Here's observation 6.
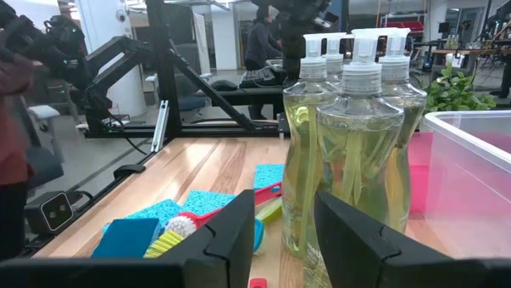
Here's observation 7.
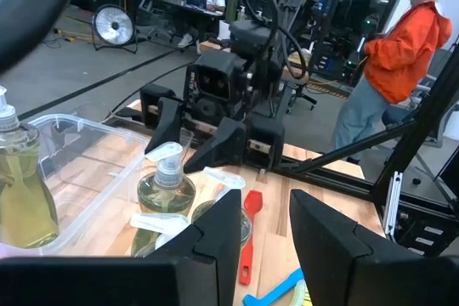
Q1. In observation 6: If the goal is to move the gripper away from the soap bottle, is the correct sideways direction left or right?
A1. left

